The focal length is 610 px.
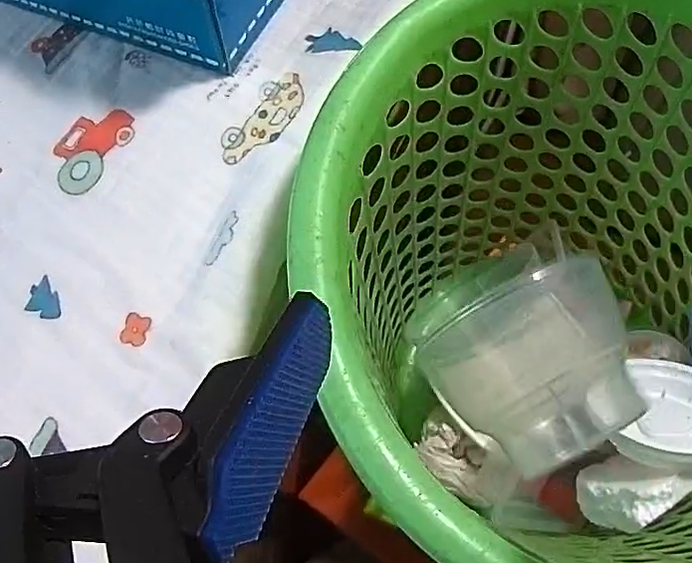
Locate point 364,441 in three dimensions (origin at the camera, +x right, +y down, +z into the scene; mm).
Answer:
(3, 40, 150)

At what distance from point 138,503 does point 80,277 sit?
0.175 metres

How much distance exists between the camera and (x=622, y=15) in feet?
0.785

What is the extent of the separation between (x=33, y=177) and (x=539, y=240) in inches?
11.44

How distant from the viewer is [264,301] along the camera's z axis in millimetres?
219

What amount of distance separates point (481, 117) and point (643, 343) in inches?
7.53

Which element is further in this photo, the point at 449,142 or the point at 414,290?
the point at 414,290

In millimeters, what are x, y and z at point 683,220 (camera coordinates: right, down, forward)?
(198, -31, 323)

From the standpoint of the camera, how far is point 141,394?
208 mm

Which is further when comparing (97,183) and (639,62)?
(639,62)

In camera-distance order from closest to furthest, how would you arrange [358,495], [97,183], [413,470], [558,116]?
[413,470]
[97,183]
[558,116]
[358,495]

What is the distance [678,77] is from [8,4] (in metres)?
0.378

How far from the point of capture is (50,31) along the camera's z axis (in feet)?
0.939

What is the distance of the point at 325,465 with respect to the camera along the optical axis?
465 millimetres

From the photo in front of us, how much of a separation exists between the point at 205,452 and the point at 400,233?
8.80 inches

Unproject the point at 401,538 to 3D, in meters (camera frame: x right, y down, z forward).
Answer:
(0.031, 0.197, 0.440)

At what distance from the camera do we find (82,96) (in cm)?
26.4

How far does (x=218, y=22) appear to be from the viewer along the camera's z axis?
0.233 m

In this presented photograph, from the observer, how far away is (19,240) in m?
0.236

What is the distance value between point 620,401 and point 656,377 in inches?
1.23

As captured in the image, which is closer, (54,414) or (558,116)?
(54,414)

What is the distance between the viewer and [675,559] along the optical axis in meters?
0.193

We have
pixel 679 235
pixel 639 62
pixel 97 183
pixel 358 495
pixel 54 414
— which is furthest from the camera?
pixel 358 495
